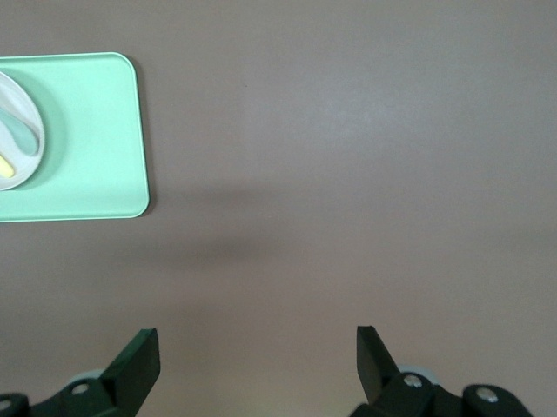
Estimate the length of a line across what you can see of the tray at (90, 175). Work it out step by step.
Physical size: about 26.9 cm
Edge pixels: (68, 55), (74, 219)
Size in the image = sqrt((74 - 68)^2 + (219 - 55)^2) = 164 px
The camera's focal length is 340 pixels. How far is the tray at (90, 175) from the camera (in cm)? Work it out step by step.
Distance from the camera = focal length * physical size / size in the image = 340 * 26.9 / 164 = 55.8 cm
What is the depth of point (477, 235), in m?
0.567
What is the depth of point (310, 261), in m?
0.584
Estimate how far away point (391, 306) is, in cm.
59.5
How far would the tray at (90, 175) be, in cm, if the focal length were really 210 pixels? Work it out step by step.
Distance from the camera = focal length * physical size / size in the image = 210 * 26.9 / 164 = 34.4 cm
